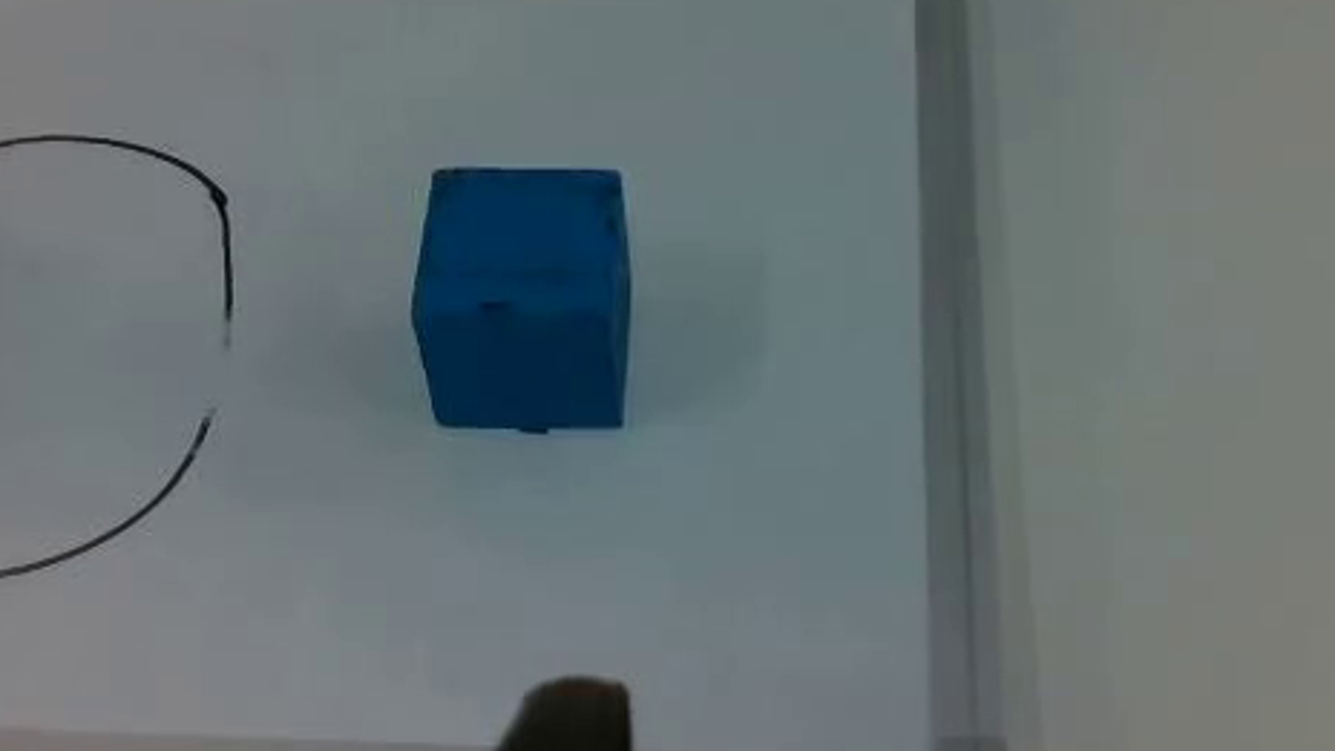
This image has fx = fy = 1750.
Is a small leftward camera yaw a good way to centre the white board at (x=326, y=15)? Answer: yes
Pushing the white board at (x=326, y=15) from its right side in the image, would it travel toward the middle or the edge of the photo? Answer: the edge
